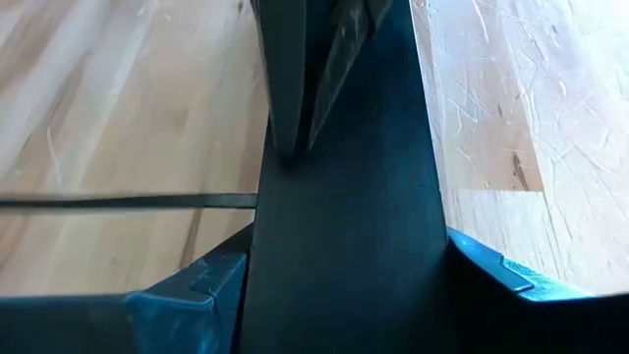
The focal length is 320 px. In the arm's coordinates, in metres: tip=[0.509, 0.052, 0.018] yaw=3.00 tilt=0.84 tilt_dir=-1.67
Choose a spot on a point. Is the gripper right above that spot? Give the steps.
Point: pixel (286, 117)
Going straight down, the gripper lands at: (346, 231)
Error right in the image ~ -0.016 m
Error up in the image ~ 0.015 m
Image right, in the arm's axes = (cos(yaw), sin(yaw)) = (cos(3.00), sin(3.00)) = (-0.990, 0.141)
Image up, in the arm's axes = (-sin(yaw), cos(yaw)) = (-0.141, -0.990)
Move = error right * image right + error up * image up = -0.016 * (-0.990, 0.141) + 0.015 * (-0.141, -0.990) = (0.014, -0.017) m
Target = tip + move = (0.509, 0.052) + (0.014, -0.017) = (0.523, 0.035) m
Distance to move = sqrt(0.014**2 + (-0.017)**2) = 0.022 m
Lined up (within 0.02 m)? 0.022 >= 0.02, so no
